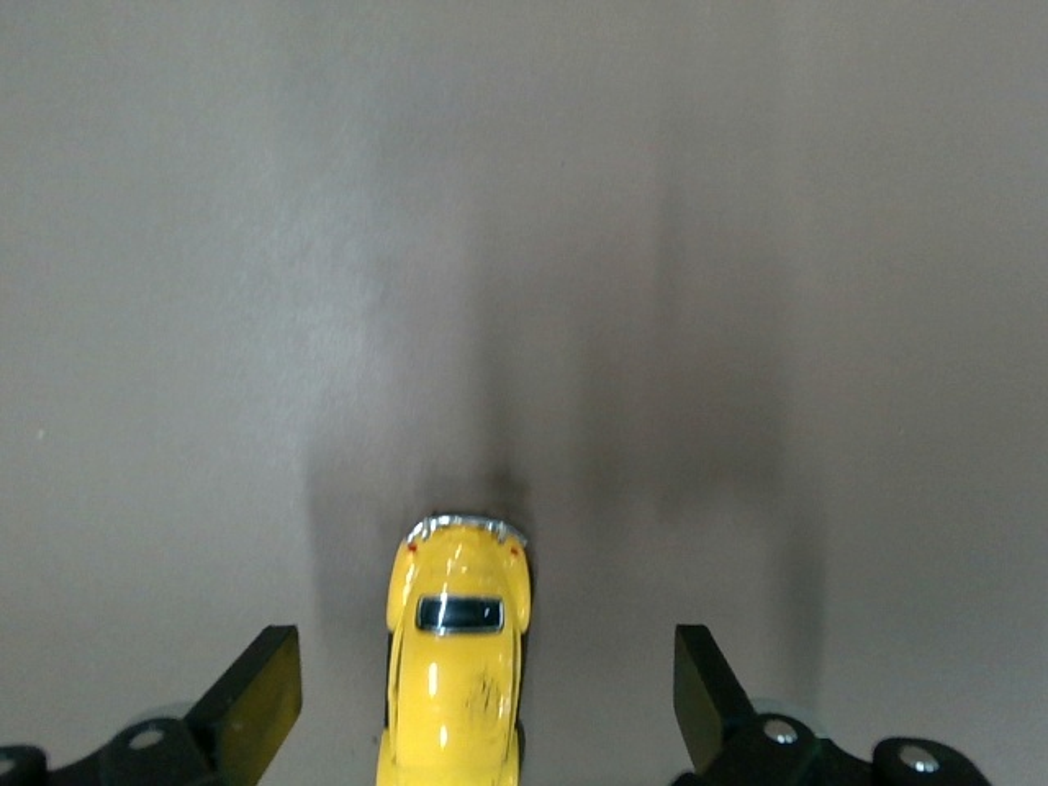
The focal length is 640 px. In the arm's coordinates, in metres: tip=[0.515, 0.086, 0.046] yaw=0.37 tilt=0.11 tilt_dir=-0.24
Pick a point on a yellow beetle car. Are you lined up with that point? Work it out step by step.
Yellow beetle car: pixel (459, 664)
Where the gripper would land: (486, 595)
Error right in the image ~ -0.009 m
Error up in the image ~ -0.017 m
Image right, in the arm's axes = (cos(yaw), sin(yaw)) = (cos(0.37), sin(0.37)) = (0.932, 0.362)
Image up, in the arm's axes = (-sin(yaw), cos(yaw)) = (-0.362, 0.932)
Move = error right * image right + error up * image up = -0.009 * (0.932, 0.362) + (-0.017) * (-0.362, 0.932) = (-0.002, -0.019) m
New position = tip + move = (0.515, 0.086) + (-0.002, -0.019) = (0.513, 0.067) m
Length of the move = sqrt((-0.002)**2 + (-0.019)**2) = 0.019 m
Lined up (within 0.02 m)? 0.019 < 0.02, so yes
